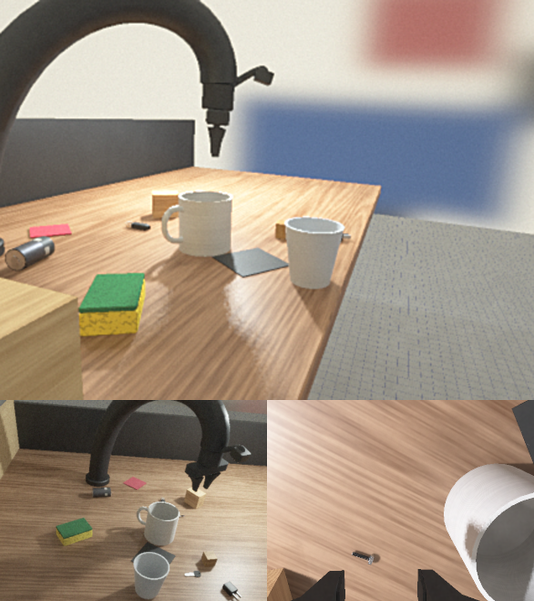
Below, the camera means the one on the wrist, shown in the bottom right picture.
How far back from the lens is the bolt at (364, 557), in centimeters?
Looking through the camera, the bolt at (364, 557) is about 31.0 cm away.
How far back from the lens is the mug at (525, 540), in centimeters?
Looking through the camera, the mug at (525, 540) is about 31.9 cm away.
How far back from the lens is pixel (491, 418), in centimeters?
Looking through the camera, pixel (491, 418) is about 28.7 cm away.
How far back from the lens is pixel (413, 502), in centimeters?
Looking through the camera, pixel (413, 502) is about 30.4 cm away.
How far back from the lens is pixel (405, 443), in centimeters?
Looking through the camera, pixel (405, 443) is about 28.7 cm away.
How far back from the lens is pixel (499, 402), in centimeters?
Looking through the camera, pixel (499, 402) is about 28.3 cm away.
